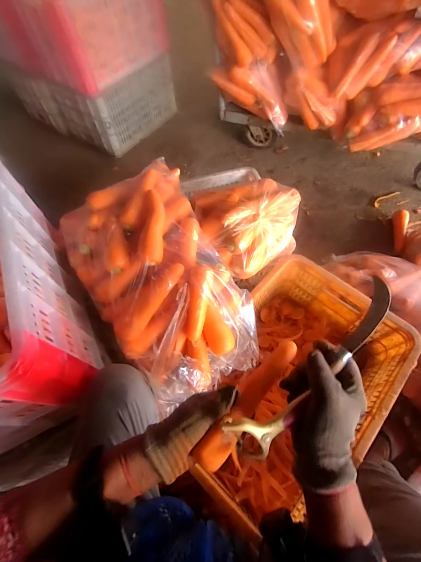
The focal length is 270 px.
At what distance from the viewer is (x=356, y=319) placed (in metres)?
0.693

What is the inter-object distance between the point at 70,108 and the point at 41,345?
1.292 metres

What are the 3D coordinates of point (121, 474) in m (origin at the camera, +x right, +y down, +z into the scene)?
(-0.095, 0.207, 0.293)

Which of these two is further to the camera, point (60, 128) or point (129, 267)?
point (60, 128)

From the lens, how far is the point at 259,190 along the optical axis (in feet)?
2.111

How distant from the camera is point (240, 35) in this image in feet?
2.896

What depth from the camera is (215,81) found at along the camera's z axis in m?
0.980

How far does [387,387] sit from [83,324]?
659 millimetres

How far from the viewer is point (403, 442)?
78.6 cm

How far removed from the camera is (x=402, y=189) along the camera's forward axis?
1221mm

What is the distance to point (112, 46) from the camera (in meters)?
1.052

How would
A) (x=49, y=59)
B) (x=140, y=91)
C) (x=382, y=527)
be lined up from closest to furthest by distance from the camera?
1. (x=382, y=527)
2. (x=49, y=59)
3. (x=140, y=91)

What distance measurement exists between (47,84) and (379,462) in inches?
70.19

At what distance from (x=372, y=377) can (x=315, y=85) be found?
3.070ft

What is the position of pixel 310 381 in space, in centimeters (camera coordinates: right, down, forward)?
(10.9, 10.9, 29.8)

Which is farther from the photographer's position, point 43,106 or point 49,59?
point 43,106

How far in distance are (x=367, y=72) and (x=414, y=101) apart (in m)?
0.171

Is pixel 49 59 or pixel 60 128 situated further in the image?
pixel 60 128

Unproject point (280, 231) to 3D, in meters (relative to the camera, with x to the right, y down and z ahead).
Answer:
(0.170, -0.120, 0.662)

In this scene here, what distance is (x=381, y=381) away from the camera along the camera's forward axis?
24.21 inches

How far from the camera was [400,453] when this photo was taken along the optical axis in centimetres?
78.4

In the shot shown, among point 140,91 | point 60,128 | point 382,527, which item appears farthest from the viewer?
point 60,128

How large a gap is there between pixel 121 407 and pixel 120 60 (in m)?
1.297
